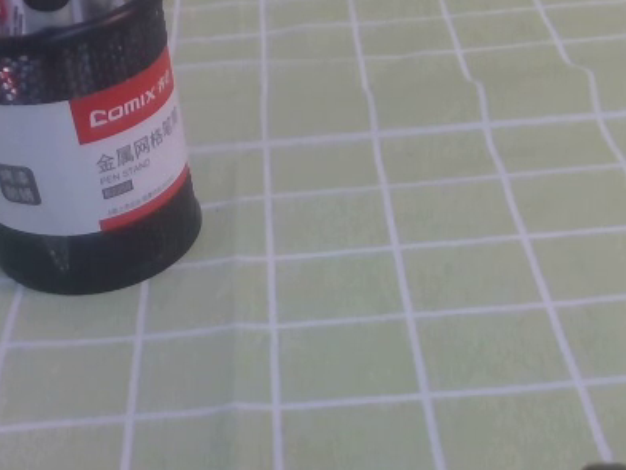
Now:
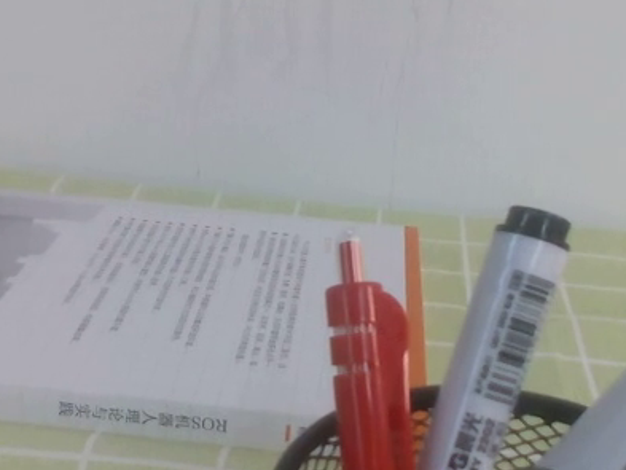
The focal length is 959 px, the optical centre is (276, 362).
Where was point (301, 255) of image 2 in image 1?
out of view
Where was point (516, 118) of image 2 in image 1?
out of view
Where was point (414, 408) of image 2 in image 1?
out of view
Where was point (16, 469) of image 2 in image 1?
out of view
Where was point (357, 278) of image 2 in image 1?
out of view
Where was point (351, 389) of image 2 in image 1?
out of view
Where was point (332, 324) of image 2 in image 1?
out of view
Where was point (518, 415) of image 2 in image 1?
out of view
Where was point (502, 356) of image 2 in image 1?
out of view
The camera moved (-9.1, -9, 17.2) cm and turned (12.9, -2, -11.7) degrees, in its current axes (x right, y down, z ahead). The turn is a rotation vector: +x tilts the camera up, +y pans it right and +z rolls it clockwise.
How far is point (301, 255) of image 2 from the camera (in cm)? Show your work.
Same point in image 1: out of view, so can't triangulate
Depth by eye ≈ 46.8 cm
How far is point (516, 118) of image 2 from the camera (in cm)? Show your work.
Same point in image 1: out of view, so can't triangulate
Depth by eye ≈ 54.5 cm
